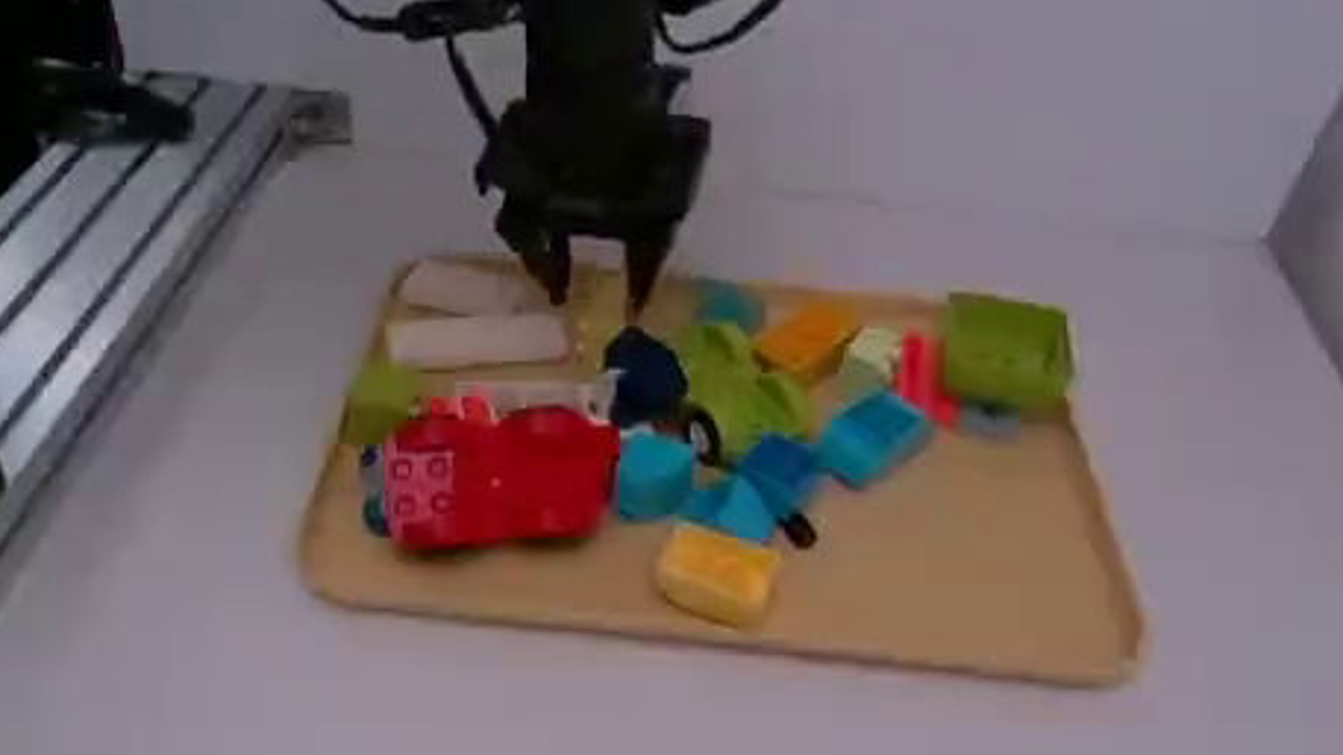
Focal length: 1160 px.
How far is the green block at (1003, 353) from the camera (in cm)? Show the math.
True size ≈ 6.4 cm
Edge pixels: (945, 344), (1073, 365)
Apparent size = √((1073 - 945)² + (365 - 344)²) = 130 px
Depth = focal length × true size / apparent size = 1160 × 6.4 / 130 = 57.1 cm
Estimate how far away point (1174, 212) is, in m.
0.763
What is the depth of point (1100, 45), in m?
0.699
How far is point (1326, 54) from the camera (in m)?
0.683
